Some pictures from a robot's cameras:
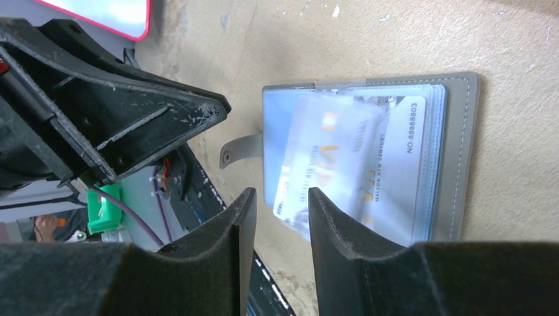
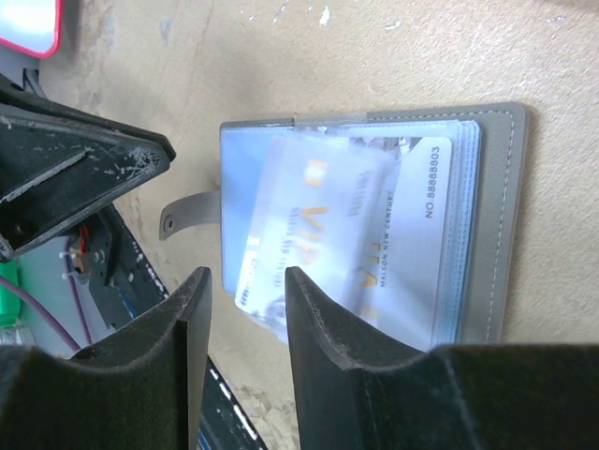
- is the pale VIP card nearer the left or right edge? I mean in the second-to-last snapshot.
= right
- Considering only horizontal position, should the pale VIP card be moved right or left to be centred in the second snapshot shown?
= left
